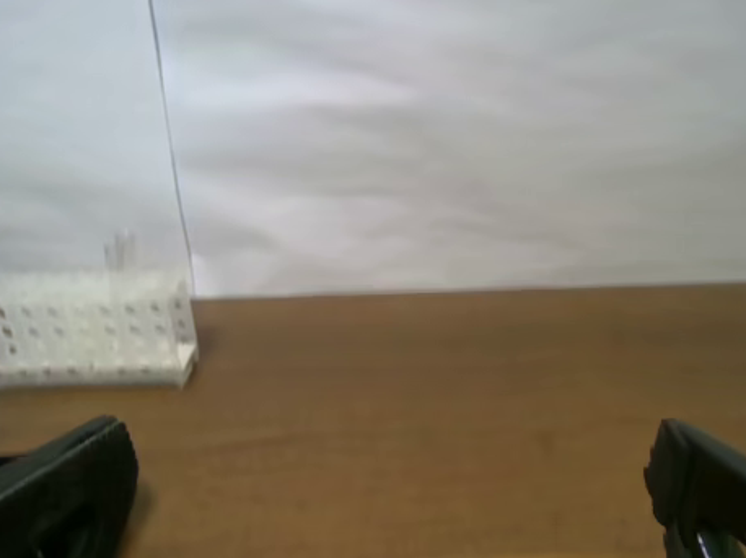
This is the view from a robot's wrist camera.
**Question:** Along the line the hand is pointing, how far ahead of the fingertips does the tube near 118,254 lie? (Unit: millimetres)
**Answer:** Roughly 342 millimetres.

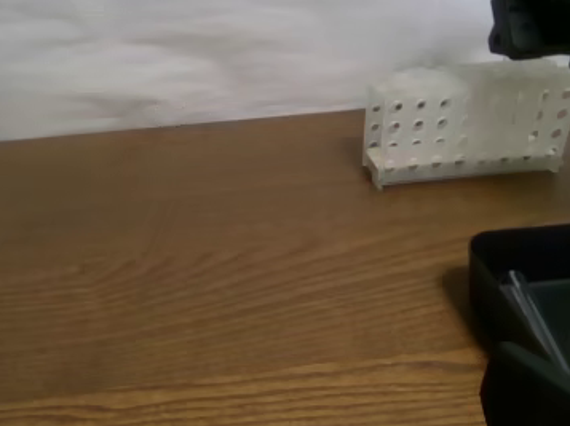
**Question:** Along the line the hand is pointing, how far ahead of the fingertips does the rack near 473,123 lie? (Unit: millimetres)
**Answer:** Roughly 378 millimetres.

